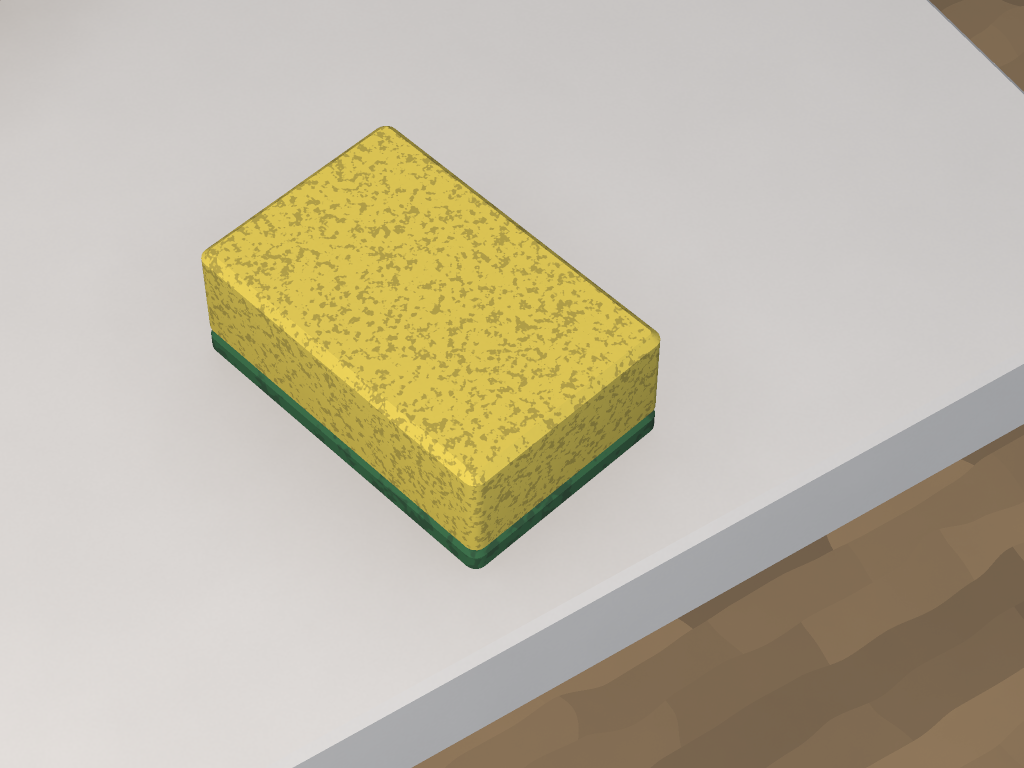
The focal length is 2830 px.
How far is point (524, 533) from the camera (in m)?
0.60
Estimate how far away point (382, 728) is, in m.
0.57
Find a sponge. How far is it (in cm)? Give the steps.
Position in the image: (432, 343)
Edges: (274, 202), (593, 476)
Apparent size = √((593 − 274)² + (476 − 202)²) = 421 px
Physical size ≈ 9.0 cm
Distance = focal length × physical size ÷ apparent size = 2830 × 9.0 ÷ 421 = 60.5 cm
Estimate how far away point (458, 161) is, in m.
0.66
